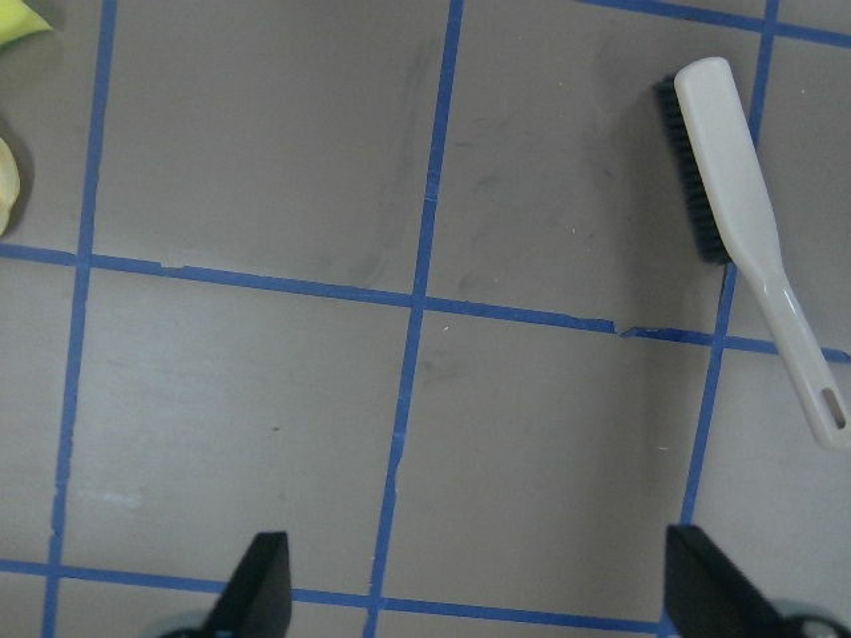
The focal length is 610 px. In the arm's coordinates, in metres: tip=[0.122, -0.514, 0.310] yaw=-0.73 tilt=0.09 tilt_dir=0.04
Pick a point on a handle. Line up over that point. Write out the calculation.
Handle: at (814, 382)
Where the gripper would land: (420, 381)
Gap right in the image ≈ 0.266 m
Gap up in the image ≈ 0.002 m
Image right, in the arm's axes = (cos(yaw), sin(yaw)) = (cos(-0.73), sin(-0.73)) = (0.745, -0.667)
Image up, in the arm's axes = (-sin(yaw), cos(yaw)) = (0.667, 0.745)
Move = gap right · image right + gap up · image up = 0.266 · (0.745, -0.667) + 0.002 · (0.667, 0.745) = (0.200, -0.176) m
Goal = tip + move = (0.122, -0.514) + (0.200, -0.176) = (0.322, -0.690) m
Length of the move = √(0.200² + (-0.176)²) = 0.266 m
Lined up before moving (within 0.02 m)? 0.266 ≥ 0.02, so no
